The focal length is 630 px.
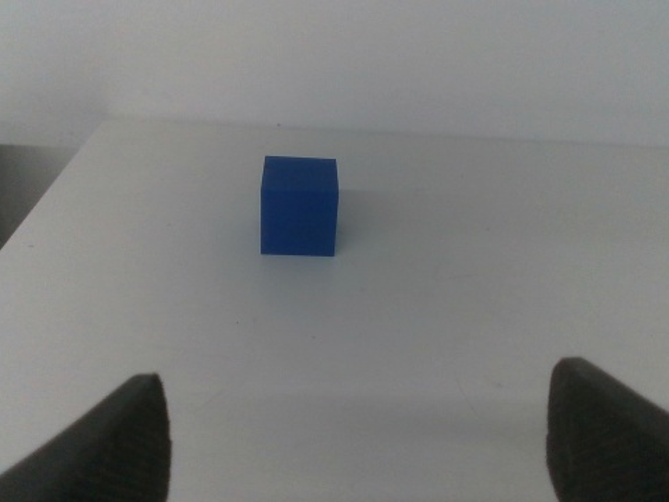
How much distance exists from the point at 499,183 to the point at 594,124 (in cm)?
15.0

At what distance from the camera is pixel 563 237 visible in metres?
0.48

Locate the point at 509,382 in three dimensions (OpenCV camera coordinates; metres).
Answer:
(0.095, 0.072, 0.343)

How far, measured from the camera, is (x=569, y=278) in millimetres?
433

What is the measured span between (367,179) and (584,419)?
45.5 cm

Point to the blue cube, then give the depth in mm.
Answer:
[300, 207], 415 mm

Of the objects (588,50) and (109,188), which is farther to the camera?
(588,50)

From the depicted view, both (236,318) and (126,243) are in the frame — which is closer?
(236,318)

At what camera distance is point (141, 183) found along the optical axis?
51.8 cm

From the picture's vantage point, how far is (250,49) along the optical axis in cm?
59.1

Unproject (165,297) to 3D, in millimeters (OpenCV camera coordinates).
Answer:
(-104, 29, 391)

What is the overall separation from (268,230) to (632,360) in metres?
0.24

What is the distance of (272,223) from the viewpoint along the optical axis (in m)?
0.42

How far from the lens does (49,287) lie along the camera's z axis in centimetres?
39.4

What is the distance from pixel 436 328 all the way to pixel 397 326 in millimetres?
24

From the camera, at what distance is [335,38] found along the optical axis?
585 mm

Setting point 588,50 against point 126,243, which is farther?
point 588,50

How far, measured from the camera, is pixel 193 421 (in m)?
0.31
